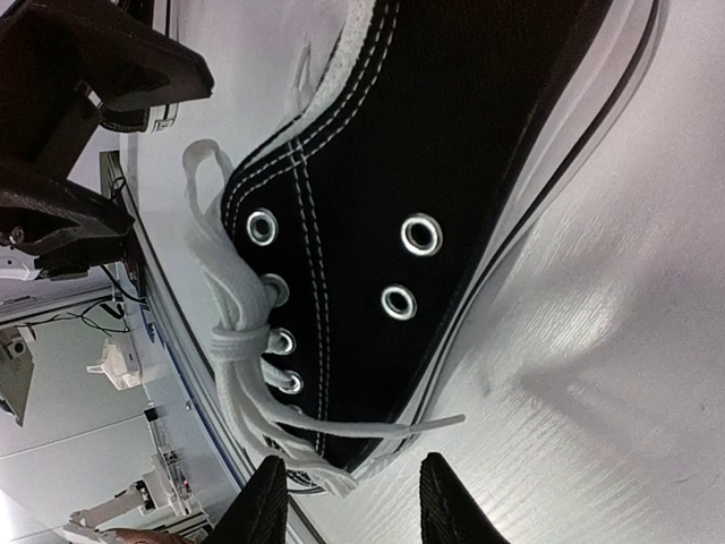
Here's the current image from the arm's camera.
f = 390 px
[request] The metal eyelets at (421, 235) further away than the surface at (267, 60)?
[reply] no
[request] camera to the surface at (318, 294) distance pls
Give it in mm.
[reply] ~99 mm
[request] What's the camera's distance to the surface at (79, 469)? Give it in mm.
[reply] ~1431 mm
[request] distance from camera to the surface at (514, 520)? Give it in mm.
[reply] ~109 mm
